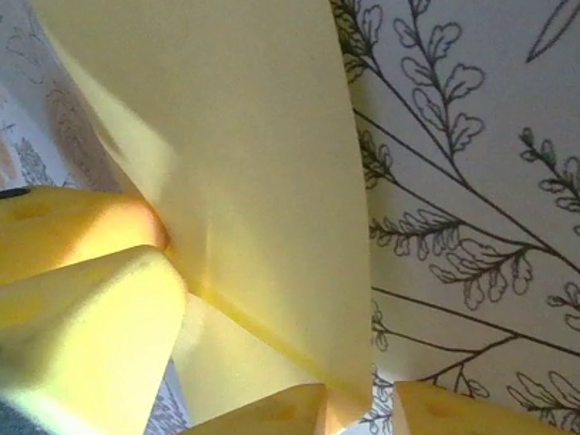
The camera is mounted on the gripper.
**Is it the case that the spot at pixel (444, 431) is closer to the camera than the spot at pixel (194, 199)?**
Yep.

**Let me know the depth of the spot at pixel (323, 103). Use a full sentence.**
In this image, the depth of the spot at pixel (323, 103) is roughly 7.8cm.

**How far do you reckon the spot at pixel (444, 431) is from the spot at pixel (430, 434)? Use a full sentence.**
The estimated distance from the spot at pixel (430, 434) to the spot at pixel (444, 431) is 0.2cm.

**What is the distance between the camera and the spot at pixel (289, 91)? Use a full sentence.**
The distance from the camera to the spot at pixel (289, 91) is 8.2cm.

**How far back from the lens is the spot at pixel (421, 125)? Use a full sentence.**
Along the camera's viewing axis, the spot at pixel (421, 125) is 6.7cm out.

